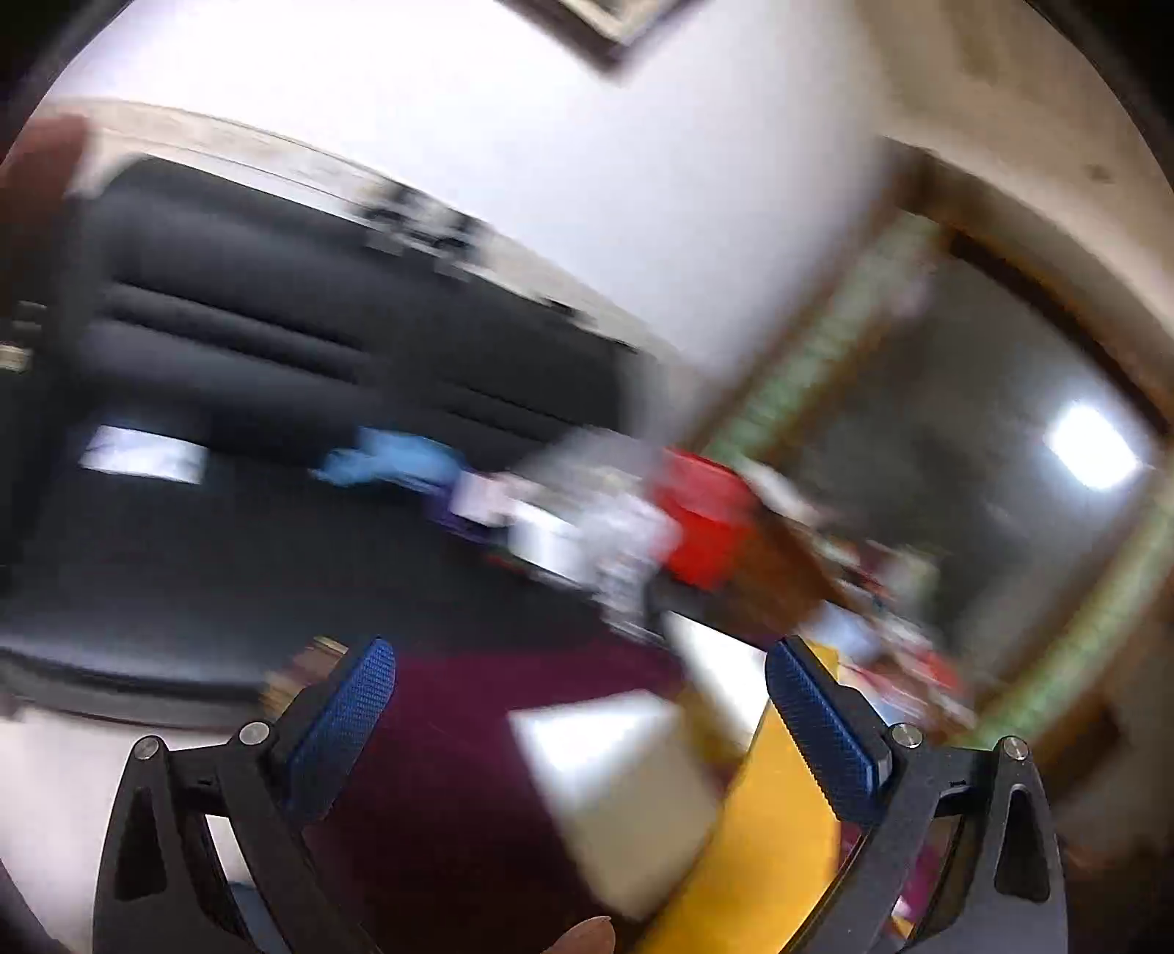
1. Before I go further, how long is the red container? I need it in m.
~0.34 metres
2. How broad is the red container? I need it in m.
~0.21 metres
